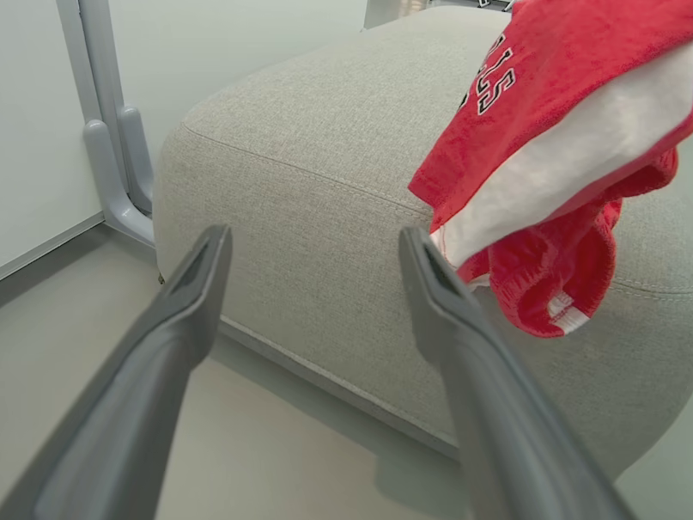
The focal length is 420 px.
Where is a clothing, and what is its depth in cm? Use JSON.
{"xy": [598, 74], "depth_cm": 17.2}
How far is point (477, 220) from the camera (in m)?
0.229
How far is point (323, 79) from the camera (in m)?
0.514
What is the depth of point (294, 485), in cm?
48.9
